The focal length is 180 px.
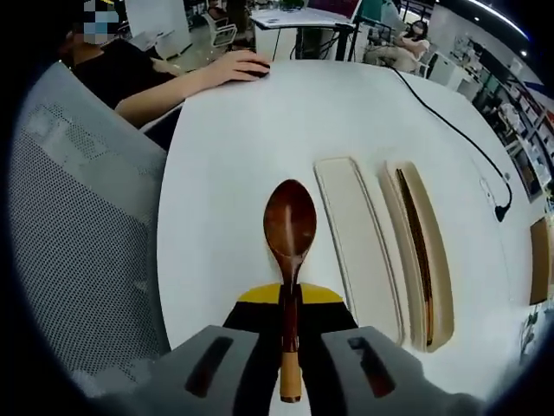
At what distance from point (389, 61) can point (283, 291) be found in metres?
2.205

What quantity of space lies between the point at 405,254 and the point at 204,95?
431 millimetres

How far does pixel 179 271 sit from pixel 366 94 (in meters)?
0.440

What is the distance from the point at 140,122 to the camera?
1.015ft

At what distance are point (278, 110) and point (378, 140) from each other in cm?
16.6

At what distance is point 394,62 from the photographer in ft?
4.080

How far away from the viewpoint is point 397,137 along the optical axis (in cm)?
25.1

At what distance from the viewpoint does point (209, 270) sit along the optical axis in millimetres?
163

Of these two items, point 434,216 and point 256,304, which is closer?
point 256,304

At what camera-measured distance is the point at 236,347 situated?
48 millimetres

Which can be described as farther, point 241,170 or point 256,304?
point 241,170

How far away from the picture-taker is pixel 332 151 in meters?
0.231

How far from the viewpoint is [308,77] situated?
0.331 metres

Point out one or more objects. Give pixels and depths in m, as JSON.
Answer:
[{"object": "two-compartment cutlery case", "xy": [359, 251], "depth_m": 0.172}, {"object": "wooden spoon", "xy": [290, 260], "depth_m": 0.125}]

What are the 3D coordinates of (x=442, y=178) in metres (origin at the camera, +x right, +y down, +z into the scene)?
(0.257, -0.038, 0.216)

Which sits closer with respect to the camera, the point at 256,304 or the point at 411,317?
the point at 256,304

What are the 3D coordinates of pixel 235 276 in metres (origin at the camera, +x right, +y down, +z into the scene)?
(-0.049, 0.072, 0.162)

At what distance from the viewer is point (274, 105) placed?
27.8 centimetres
